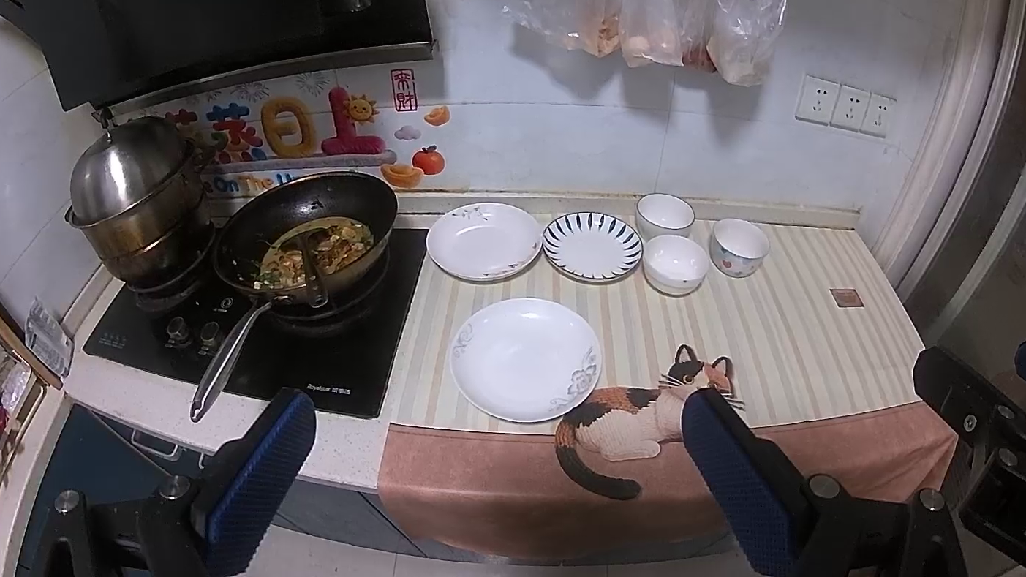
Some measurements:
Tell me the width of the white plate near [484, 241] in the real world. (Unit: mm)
211
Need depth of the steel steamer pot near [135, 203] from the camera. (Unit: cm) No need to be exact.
57
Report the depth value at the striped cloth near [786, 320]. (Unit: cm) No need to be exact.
66
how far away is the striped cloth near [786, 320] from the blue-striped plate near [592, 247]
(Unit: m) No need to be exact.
0.38
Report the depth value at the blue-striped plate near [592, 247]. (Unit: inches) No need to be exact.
32
